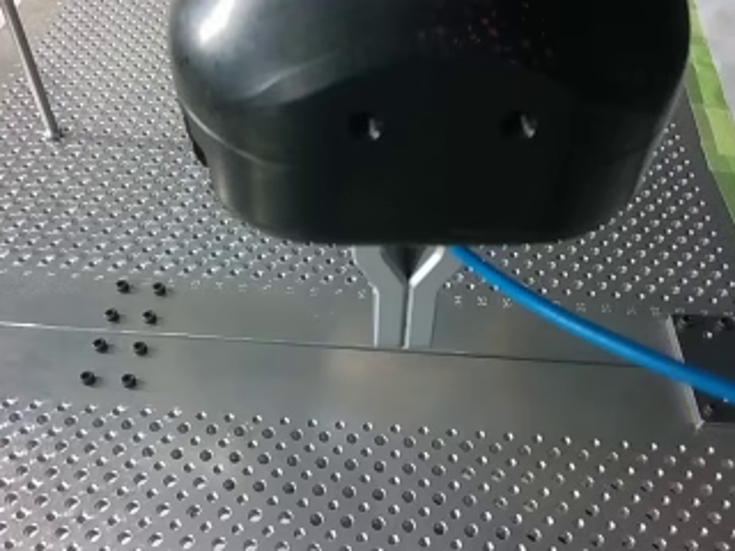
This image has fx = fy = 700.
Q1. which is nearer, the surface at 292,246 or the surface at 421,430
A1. The surface at 421,430.

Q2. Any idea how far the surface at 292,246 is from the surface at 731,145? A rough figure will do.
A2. 463 mm.

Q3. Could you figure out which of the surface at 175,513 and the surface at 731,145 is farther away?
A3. The surface at 731,145.

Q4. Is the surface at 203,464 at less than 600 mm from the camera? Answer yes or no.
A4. Yes.

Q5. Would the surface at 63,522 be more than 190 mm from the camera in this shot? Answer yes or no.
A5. Yes.

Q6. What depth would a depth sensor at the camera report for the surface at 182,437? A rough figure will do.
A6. 483 mm.

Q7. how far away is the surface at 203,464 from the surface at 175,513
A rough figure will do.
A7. 36 mm.

